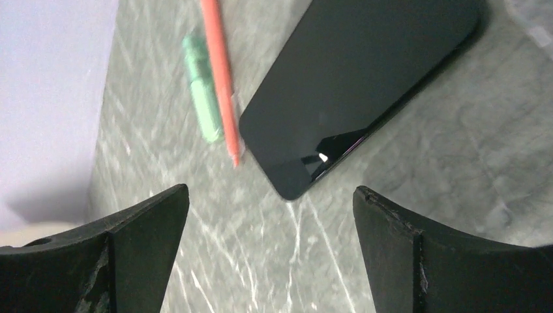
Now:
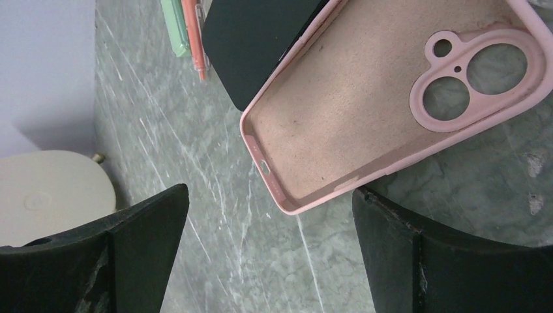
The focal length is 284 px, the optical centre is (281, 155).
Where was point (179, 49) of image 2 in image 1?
[212, 137]
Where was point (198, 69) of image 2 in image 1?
[232, 155]
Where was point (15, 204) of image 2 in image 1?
out of view
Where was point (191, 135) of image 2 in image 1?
[215, 215]
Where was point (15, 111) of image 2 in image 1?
[7, 186]
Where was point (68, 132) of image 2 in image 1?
[59, 202]
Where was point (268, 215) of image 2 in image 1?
[314, 306]
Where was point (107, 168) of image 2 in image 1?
hidden
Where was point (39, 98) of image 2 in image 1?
[34, 171]
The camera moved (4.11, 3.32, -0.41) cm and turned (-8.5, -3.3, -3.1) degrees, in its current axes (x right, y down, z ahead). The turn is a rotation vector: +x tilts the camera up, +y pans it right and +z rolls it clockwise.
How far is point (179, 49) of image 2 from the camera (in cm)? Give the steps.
Same point in image 1: (212, 137)
Lens distortion: small
With the camera's turn undone = (212, 137) rotated by (8.5, 3.3, 3.1) degrees = (230, 91)
Disparity in x = 230 - 179 = 51 px
Pixels from centre = 230 - 281 = -51 px
Depth = (focal length * move right - pixels from centre * move ahead) / disparity = (284 * 4.11 - (-51) * (-0.41)) / 51 = (1167.24 - 20.91) / 51 = 1146.33 / 51 = 22.5 cm
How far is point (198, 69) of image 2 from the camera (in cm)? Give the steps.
Same point in image 1: (232, 155)
Lens distortion: small
With the camera's turn undone = (232, 155) rotated by (8.5, 3.3, 3.1) degrees = (249, 111)
Disparity in x = 249 - 198 = 51 px
Pixels from centre = 249 - 281 = -32 px
Depth = (focal length * move right - pixels from centre * move ahead) / disparity = (284 * 4.11 - (-32) * (-0.41)) / 51 = (1167.24 - 13.12) / 51 = 1154.12 / 51 = 22.6 cm
